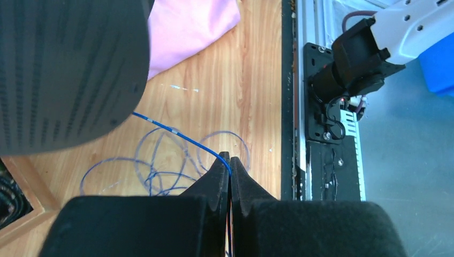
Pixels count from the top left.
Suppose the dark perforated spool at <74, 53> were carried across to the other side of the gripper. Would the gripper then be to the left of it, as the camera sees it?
Yes
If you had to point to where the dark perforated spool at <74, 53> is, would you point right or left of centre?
Left
